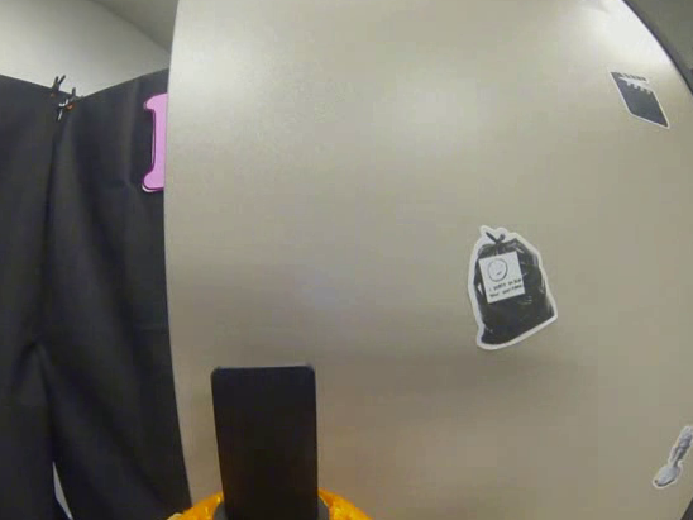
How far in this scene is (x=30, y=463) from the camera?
80.7cm

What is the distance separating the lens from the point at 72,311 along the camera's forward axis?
97.4 centimetres

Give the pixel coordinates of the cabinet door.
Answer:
[426,239]

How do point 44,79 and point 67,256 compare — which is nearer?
point 67,256

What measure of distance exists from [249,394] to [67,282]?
1.194 meters

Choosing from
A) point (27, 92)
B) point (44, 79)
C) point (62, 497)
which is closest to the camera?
point (62, 497)

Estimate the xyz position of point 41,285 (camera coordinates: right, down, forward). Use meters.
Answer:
(-0.941, 0.050, 0.996)

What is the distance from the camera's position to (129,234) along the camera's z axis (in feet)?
3.435

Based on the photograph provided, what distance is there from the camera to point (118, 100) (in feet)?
3.679

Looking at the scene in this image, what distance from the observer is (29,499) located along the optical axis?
746 millimetres

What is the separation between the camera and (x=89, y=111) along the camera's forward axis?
3.651 feet

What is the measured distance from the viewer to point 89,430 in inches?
36.24

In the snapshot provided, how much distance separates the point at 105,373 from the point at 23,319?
0.357 metres

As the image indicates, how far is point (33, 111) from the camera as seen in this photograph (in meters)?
1.091

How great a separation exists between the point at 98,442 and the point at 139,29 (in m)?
3.108

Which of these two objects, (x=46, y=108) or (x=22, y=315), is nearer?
(x=22, y=315)

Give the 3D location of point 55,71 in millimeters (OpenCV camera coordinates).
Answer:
(-1484, -1288, 1569)

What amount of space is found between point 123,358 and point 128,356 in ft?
0.063
